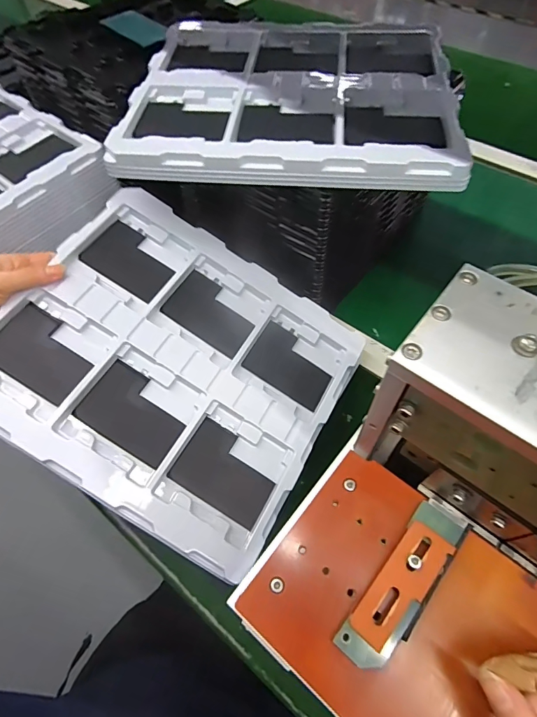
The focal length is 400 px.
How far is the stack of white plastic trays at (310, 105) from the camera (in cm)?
41.5
